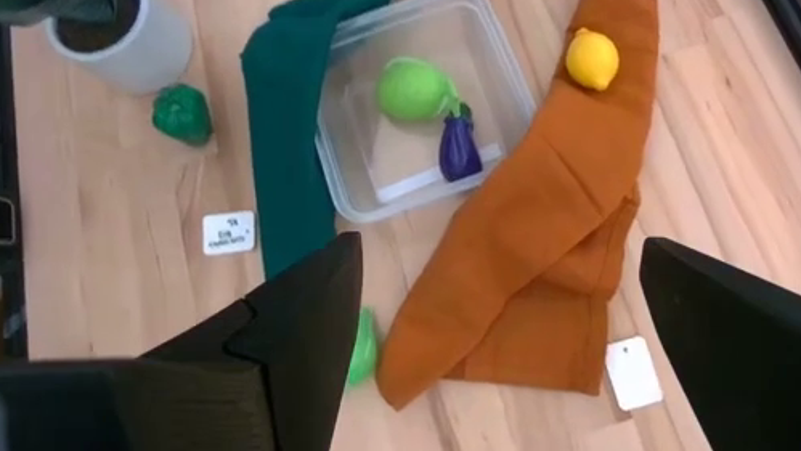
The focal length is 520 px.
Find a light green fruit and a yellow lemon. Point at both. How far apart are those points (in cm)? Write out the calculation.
Light green fruit: pixel (418, 98), depth ~ 43.8 cm
Yellow lemon: pixel (593, 60), depth ~ 44.3 cm
Difference across the image ~ 15.3 cm
Depth difference = 44.3 - 43.8 = 0.5 cm
Straight-line distance = sqrt(difference across the image**2 + depth difference**2) = sqrt(15.3**2 + 0.5**2) = 15.3 cm
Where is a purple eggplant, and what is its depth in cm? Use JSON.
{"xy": [458, 150], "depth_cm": 43.4}
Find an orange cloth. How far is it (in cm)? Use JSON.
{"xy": [501, 320], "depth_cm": 41.6}
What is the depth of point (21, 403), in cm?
3.6
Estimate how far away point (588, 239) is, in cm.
40.3
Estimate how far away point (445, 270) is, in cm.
40.0
